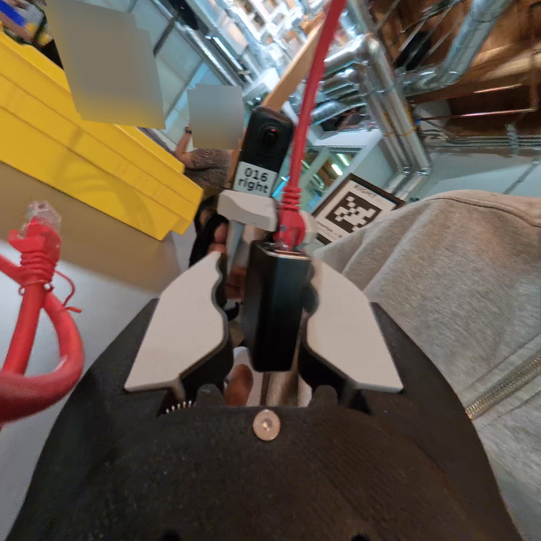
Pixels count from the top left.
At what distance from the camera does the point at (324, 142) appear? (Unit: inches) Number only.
156.4
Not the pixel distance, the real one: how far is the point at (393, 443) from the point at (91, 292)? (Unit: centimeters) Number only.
20.8
